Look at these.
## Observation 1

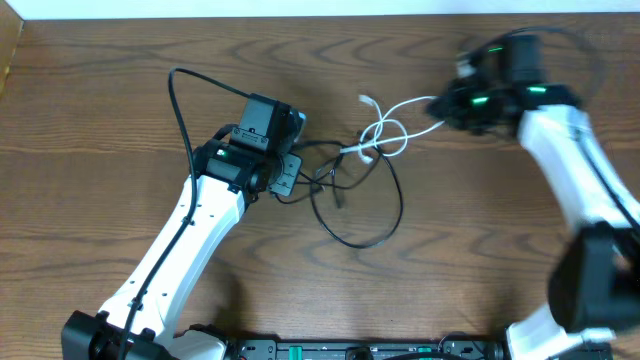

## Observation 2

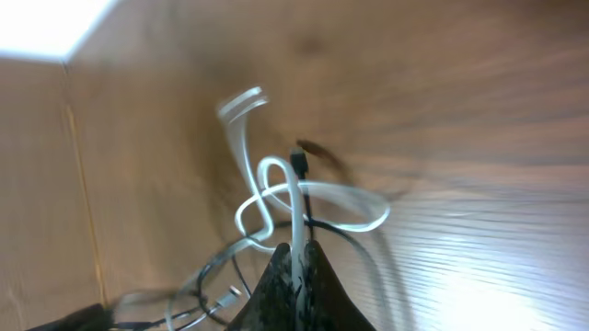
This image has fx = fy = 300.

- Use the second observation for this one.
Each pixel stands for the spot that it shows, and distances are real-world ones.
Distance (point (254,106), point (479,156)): 8.6 inches.
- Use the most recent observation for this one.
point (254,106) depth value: 12.9 inches.
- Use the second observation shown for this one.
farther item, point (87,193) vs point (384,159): Point (87,193).
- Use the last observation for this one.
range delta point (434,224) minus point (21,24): -15.0 inches.
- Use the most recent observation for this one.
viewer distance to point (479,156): 7.6 inches.
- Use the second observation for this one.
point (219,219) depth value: 15.9 inches.
